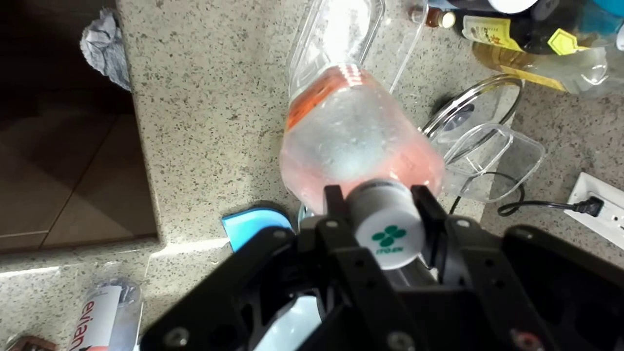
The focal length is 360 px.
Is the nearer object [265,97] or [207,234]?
[265,97]

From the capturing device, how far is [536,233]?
0.395 feet

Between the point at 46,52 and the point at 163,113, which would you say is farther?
the point at 46,52

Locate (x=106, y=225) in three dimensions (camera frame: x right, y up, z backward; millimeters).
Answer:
(-362, -87, -623)

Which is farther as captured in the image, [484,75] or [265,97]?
[484,75]

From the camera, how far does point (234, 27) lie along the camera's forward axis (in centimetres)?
44.4

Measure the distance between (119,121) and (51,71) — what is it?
0.904ft

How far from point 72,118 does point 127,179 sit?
1.665 ft

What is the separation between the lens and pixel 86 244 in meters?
0.554

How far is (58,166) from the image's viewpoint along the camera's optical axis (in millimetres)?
815

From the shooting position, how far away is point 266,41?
18.19 inches

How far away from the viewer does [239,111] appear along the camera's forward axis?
494mm

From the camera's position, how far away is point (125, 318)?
49.6cm

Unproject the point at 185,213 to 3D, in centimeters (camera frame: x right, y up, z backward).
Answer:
(-19.4, -5.7, -54.2)

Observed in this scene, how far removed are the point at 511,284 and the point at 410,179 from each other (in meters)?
0.091

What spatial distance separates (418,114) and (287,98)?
220 millimetres

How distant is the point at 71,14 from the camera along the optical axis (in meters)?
1.082

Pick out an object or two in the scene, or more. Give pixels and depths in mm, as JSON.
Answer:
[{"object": "cap", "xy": [387, 234], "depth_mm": 141}]
